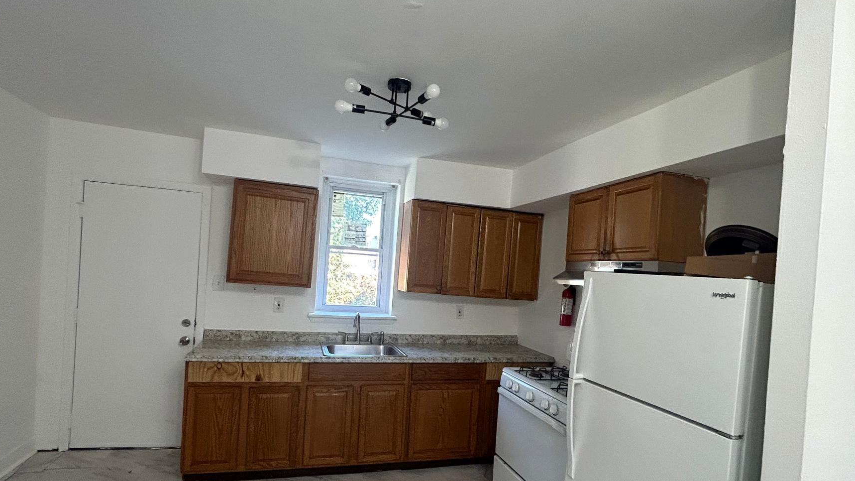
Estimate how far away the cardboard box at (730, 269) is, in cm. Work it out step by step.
Edges: (684, 268), (775, 268)
True span ≈ 33.3 cm
Span in the image = 775 - 684 = 91 px
Focal length ≈ 430 px
Distance = focal length · true span / span in the image = 430 · 33.3 / 91 = 157.4 cm
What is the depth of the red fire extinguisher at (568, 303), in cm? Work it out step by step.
Edges: (569, 285), (564, 326)
True span ≈ 32.1 cm
Span in the image = √((569 - 564)² + (326 - 285)²) = 41 px
Distance = focal length · true span / span in the image = 430 · 32.1 / 41 = 336.7 cm
